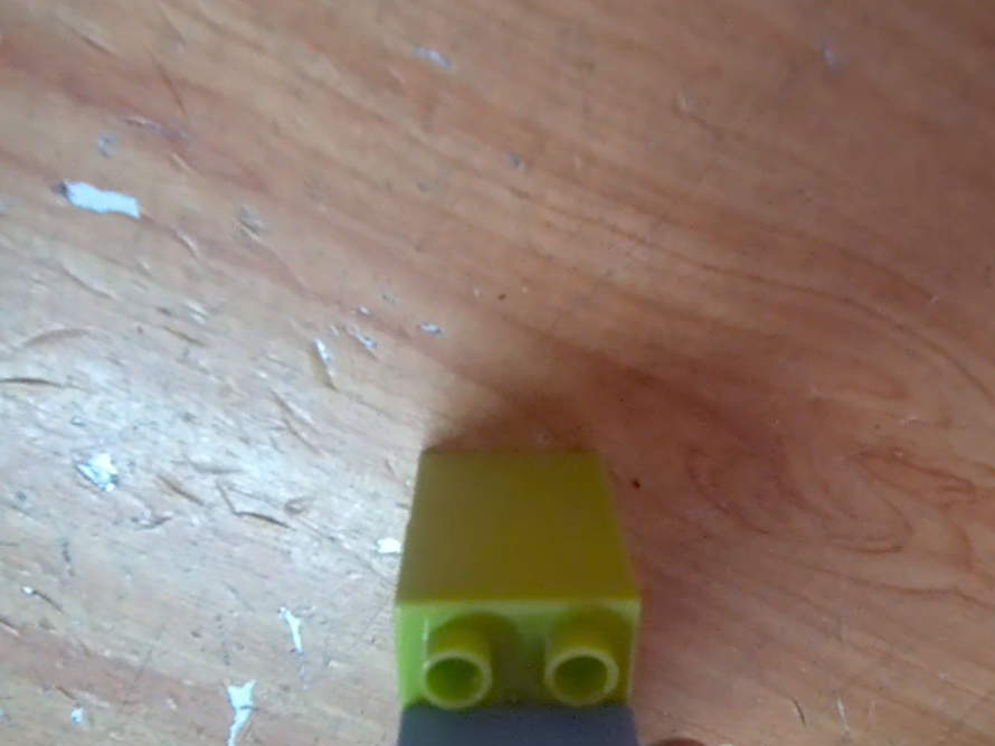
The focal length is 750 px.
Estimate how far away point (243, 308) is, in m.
0.117
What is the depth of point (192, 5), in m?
0.099
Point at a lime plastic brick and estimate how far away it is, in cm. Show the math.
Pixel: (519, 601)
Edge pixels: (398, 580), (634, 580)
Apparent span = 634 - 398 = 236 px
Real span ≈ 3.0 cm
Distance from the camera = focal length * real span / apparent span = 750 * 3.0 / 236 = 9.5 cm
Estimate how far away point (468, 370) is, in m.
0.122
